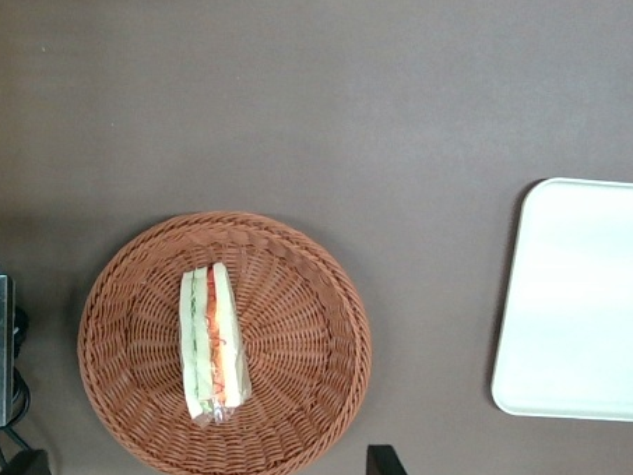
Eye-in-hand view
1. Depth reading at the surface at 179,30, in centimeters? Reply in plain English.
Around 53.0 centimeters.
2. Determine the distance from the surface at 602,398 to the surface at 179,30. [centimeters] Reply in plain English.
roughly 60.6 centimeters
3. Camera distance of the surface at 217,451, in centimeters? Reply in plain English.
That's 57.3 centimeters.
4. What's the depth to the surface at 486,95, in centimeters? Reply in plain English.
Close to 56.3 centimeters.
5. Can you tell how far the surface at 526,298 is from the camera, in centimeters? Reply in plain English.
The surface at 526,298 sits about 59.8 centimeters away.
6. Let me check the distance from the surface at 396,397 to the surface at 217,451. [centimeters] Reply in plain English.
About 20.9 centimeters, straight-line.
